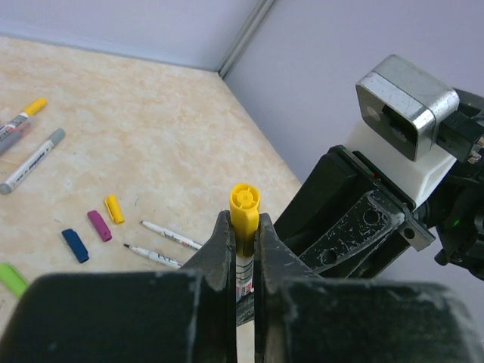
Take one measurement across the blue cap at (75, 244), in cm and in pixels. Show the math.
Actual size: about 4.2 cm
Opposite edges: (66, 229), (85, 260)
Size in pixels = sqrt((85 - 66)^2 + (260 - 229)^2) = 36 px
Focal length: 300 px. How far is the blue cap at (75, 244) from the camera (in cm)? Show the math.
Distance = focal length * actual size / size in pixels = 300 * 4.2 / 36 = 35.0 cm
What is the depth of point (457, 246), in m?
0.224
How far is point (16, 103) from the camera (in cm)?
40.4
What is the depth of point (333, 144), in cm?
71.8
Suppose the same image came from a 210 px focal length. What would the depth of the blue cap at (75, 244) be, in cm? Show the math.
Distance = focal length * actual size / size in pixels = 210 * 4.2 / 36 = 24.5 cm
